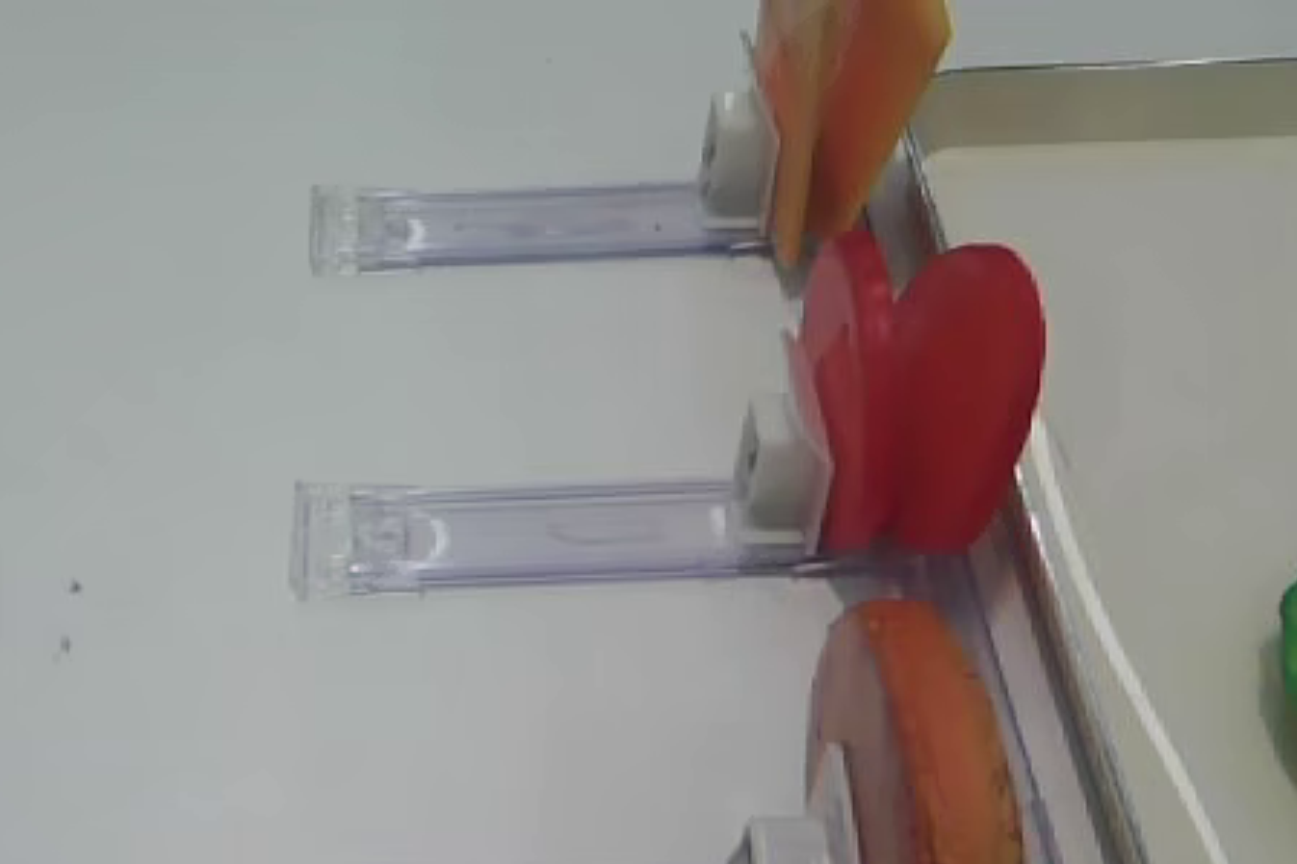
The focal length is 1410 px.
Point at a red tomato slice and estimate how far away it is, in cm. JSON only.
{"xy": [972, 319], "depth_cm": 33.2}
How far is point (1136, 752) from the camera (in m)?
0.36
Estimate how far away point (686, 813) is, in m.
0.35
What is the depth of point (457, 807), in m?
0.35
